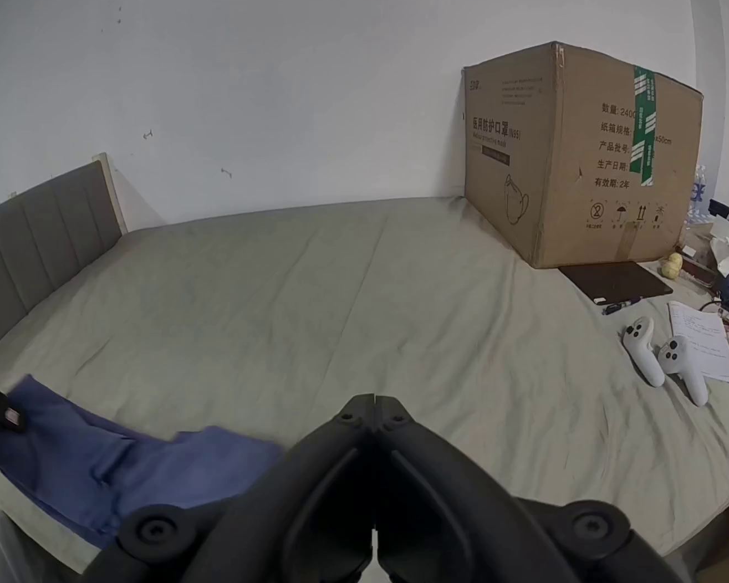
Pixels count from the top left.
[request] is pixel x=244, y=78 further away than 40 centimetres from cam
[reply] Yep.
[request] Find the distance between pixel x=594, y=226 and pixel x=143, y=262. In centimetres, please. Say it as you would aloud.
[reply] One hundred twenty-six centimetres.
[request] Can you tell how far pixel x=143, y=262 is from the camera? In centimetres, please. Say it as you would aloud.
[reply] Eighty-four centimetres.
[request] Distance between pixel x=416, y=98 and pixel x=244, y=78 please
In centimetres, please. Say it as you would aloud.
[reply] Sixty-three centimetres.
